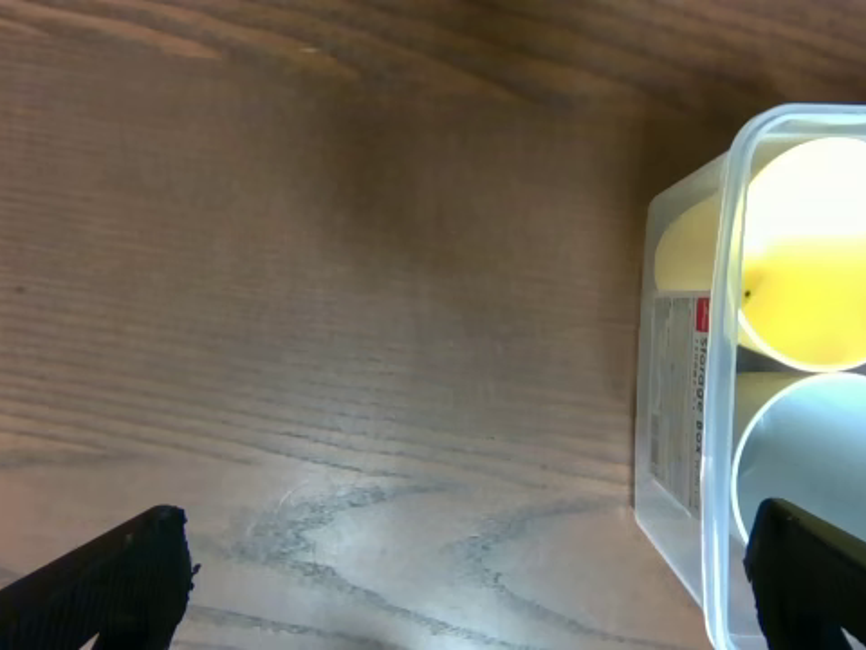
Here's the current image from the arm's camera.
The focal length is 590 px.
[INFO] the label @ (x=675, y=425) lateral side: right
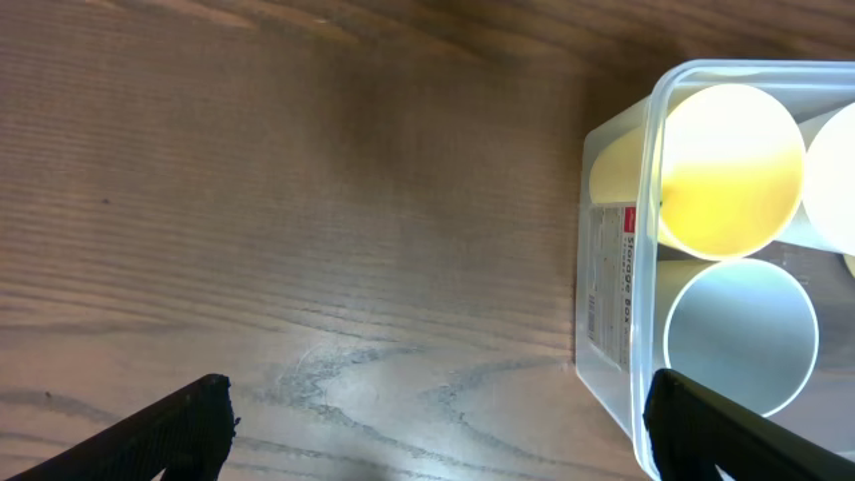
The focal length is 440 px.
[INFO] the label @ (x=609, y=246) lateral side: right
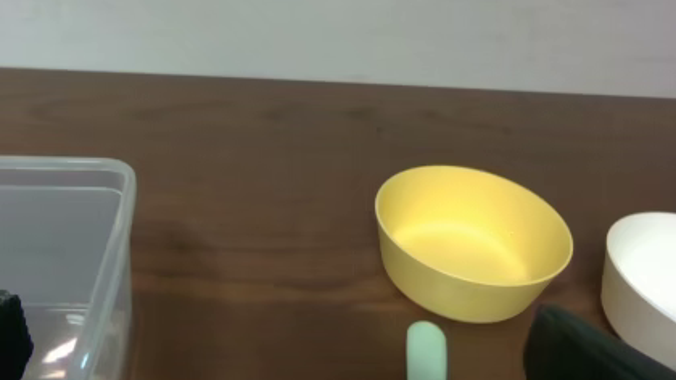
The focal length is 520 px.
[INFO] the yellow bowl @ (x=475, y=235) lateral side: right
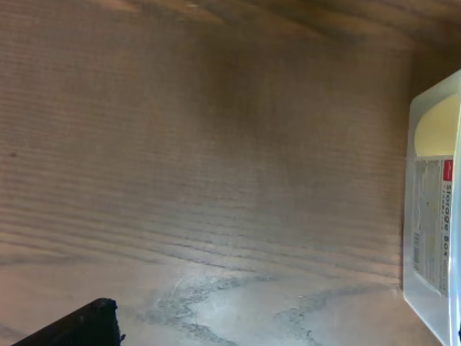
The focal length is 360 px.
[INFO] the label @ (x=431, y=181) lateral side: right
